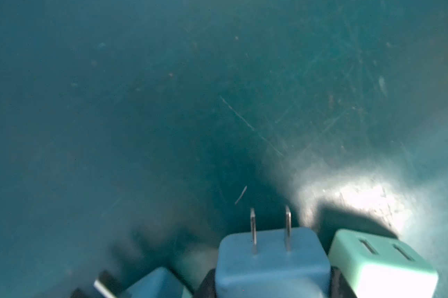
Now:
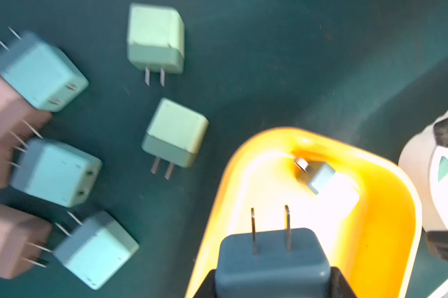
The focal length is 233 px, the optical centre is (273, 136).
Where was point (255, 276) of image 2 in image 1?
moved
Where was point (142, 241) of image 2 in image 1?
out of view
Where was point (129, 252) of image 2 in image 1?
out of view
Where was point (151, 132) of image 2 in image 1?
out of view
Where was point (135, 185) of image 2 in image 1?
out of view
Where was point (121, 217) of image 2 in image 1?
out of view
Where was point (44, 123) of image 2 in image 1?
out of view
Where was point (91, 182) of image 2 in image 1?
out of view
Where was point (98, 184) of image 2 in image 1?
out of view
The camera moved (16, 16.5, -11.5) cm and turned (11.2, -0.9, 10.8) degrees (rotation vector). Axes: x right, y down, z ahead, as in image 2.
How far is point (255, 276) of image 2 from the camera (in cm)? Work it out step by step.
Match in image 1: it moved, so can't triangulate
Depth by eye ≈ 7.7 cm
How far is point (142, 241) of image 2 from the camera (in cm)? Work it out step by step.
Match in image 1: out of view, so can't triangulate
Depth by eye ≈ 21.9 cm
